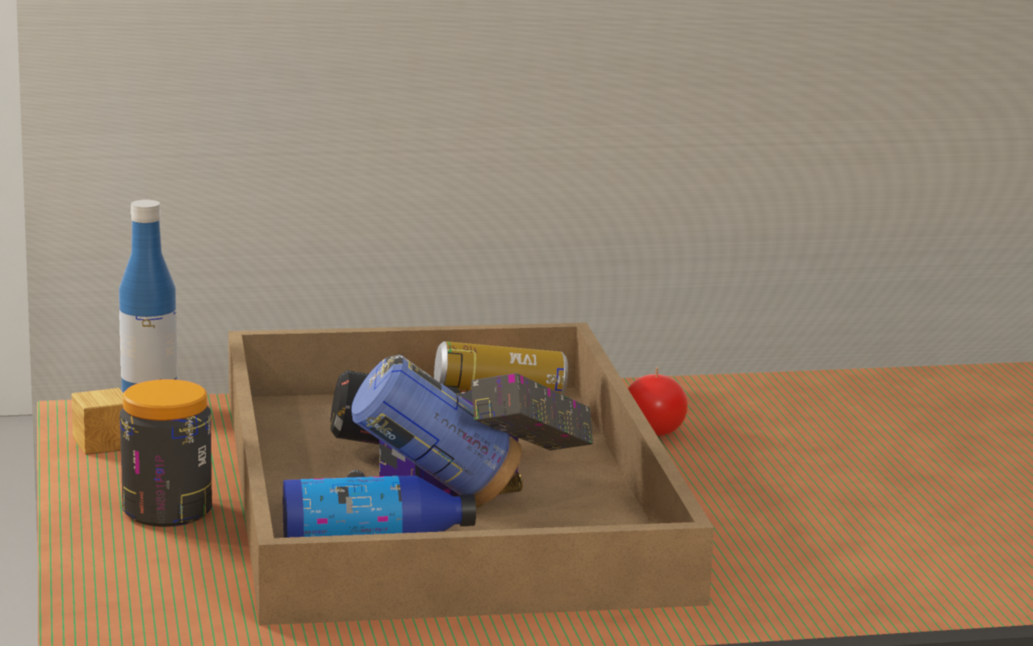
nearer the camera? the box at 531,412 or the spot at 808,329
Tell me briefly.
The box at 531,412.
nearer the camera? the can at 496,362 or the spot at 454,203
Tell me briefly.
The can at 496,362.
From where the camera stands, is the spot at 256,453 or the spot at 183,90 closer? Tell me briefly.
Looks like the spot at 256,453.
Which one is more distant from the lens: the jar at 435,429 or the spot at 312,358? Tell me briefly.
Farther: the spot at 312,358
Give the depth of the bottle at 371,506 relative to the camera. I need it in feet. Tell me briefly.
Close to 7.0 ft.
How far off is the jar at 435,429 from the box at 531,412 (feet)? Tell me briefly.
Around 0.3 ft.
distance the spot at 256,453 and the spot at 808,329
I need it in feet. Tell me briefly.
The distance is about 3.6 ft.
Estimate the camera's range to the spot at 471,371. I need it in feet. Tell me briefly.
Around 7.9 ft.
